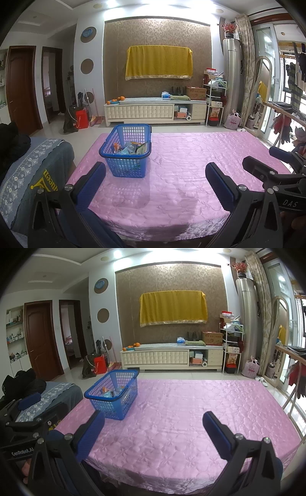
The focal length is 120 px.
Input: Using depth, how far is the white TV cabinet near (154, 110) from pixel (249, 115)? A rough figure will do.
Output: 188 cm
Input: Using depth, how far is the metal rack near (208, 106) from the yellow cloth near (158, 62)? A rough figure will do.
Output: 112 cm
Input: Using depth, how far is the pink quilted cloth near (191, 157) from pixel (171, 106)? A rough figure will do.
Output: 138 cm
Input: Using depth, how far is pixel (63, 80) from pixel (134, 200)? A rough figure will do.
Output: 375 cm
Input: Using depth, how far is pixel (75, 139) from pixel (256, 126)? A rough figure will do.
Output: 375 cm
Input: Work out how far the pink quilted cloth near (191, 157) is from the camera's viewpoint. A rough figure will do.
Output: 52 cm
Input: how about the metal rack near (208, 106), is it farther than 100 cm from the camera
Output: Yep
